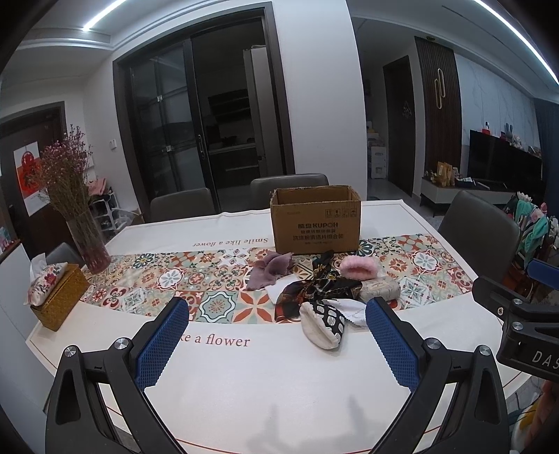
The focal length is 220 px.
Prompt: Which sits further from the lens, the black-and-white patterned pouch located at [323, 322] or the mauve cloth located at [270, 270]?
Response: mauve cloth

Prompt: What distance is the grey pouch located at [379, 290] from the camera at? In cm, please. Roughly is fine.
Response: 39

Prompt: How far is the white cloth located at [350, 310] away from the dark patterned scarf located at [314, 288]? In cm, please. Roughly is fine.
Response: 9

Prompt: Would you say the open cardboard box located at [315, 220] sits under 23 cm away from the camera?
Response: no

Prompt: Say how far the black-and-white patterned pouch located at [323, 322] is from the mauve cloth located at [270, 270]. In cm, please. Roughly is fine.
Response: 21

